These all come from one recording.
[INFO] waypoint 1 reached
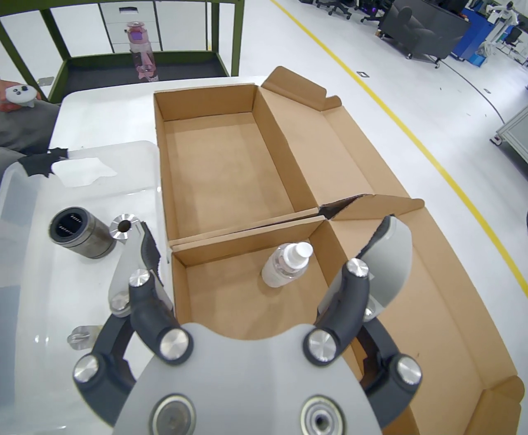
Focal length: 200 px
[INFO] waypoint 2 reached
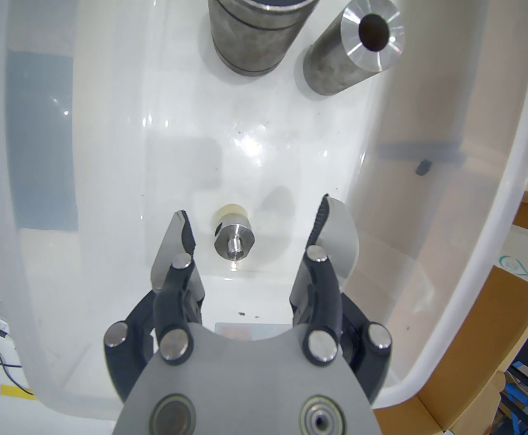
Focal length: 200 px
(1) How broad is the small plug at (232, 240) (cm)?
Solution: 2.3
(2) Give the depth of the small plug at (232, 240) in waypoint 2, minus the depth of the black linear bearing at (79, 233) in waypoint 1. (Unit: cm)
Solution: -11.7
